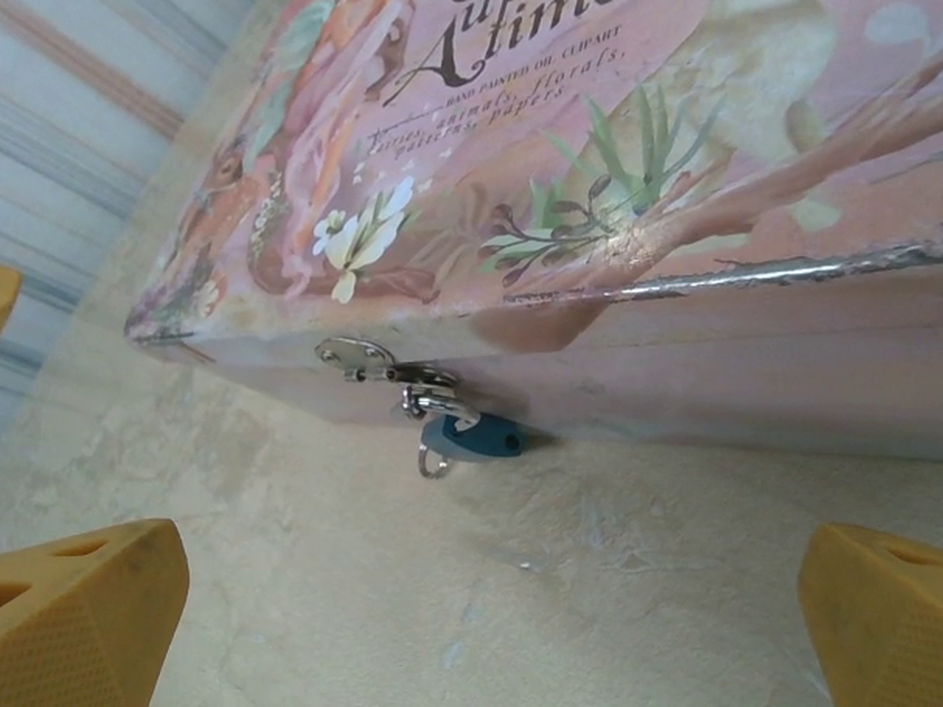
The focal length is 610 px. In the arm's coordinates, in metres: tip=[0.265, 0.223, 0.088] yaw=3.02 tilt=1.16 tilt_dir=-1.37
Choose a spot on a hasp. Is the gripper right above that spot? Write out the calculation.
Hasp: at (361, 356)
Going straight down, the gripper lands at: (680, 617)
Error right in the picture ≈ -0.036 m
Error up in the picture ≈ 0.047 m
Picture right, in the arm's axes = (cos(yaw), sin(yaw)) = (cos(3.02), sin(3.02)) = (-0.993, 0.121)
Picture up, in the arm's axes = (-sin(yaw), cos(yaw)) = (-0.121, -0.993)
Move = error right · picture right + error up · picture up = -0.036 · (-0.993, 0.121) + 0.047 · (-0.121, -0.993) = (0.030, -0.051) m
Target = tip + move = (0.265, 0.223) + (0.030, -0.051) = (0.295, 0.172) m
Length of the move = √(0.030² + (-0.051)²) = 0.059 m
Lined up (within 0.02 m)? 0.059 ≥ 0.02, so no
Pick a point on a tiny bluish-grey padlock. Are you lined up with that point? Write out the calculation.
Tiny bluish-grey padlock: at (488, 434)
Going straight down, the gripper lands at: (680, 617)
Error right in the picture ≈ -0.039 m
Error up in the picture ≈ 0.049 m
Picture right, in the arm's axes = (cos(yaw), sin(yaw)) = (cos(3.02), sin(3.02)) = (-0.993, 0.121)
Picture up, in the arm's axes = (-sin(yaw), cos(yaw)) = (-0.121, -0.993)
Move = error right · picture right + error up · picture up = -0.039 · (-0.993, 0.121) + 0.049 · (-0.121, -0.993) = (0.033, -0.053) m
Target = tip + move = (0.265, 0.223) + (0.033, -0.053) = (0.298, 0.170) m
Length of the move = √(0.033² + (-0.053)²) = 0.062 m
Lined up (within 0.02 m)? 0.062 ≥ 0.02, so no
